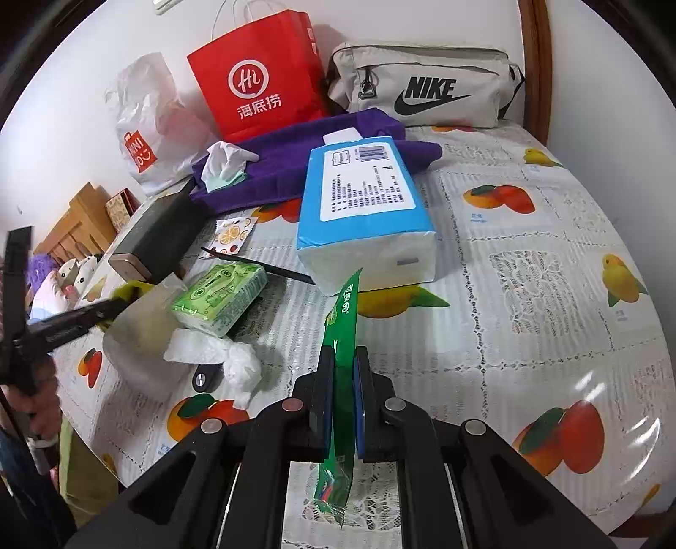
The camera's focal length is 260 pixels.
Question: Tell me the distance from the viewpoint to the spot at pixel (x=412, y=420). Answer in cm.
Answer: 6.6

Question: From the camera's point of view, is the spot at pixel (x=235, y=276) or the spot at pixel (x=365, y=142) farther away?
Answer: spot at pixel (x=365, y=142)

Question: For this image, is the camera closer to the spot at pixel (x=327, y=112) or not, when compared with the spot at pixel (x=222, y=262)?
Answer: No.

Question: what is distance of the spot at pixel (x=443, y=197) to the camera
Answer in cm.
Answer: 25.2

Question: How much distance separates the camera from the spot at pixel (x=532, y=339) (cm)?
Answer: 14.3

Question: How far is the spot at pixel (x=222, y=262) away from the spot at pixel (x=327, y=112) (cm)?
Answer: 37.4

